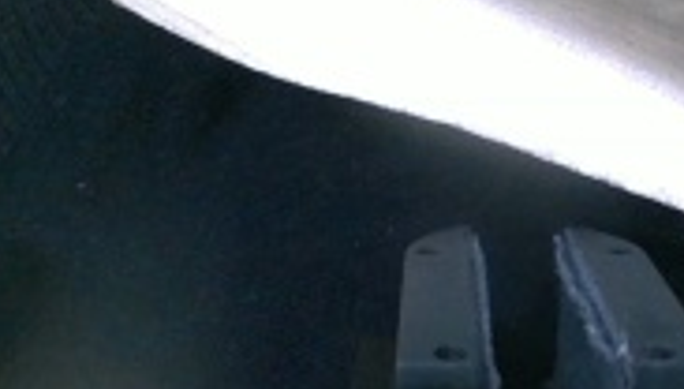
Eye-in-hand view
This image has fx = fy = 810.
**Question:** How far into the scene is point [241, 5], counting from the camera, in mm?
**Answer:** 163 millimeters

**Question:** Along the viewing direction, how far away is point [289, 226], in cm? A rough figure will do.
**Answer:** 12 centimeters

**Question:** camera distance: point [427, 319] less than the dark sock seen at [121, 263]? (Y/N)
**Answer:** Y

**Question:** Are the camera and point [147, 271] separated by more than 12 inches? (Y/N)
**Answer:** N

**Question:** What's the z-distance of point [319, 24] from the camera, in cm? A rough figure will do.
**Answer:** 15 centimeters

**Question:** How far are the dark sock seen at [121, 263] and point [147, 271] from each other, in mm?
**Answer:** 6 millimeters

